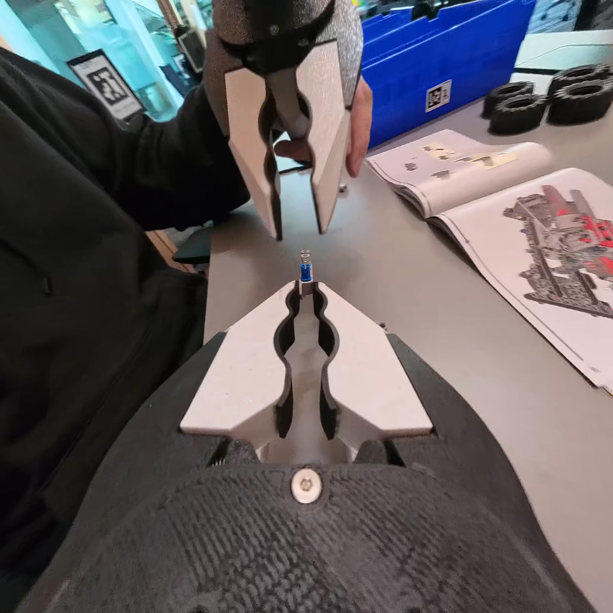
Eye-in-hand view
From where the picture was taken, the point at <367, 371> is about 79 mm away.
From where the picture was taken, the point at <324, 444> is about 159 mm away.
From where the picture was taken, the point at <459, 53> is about 367 mm away.
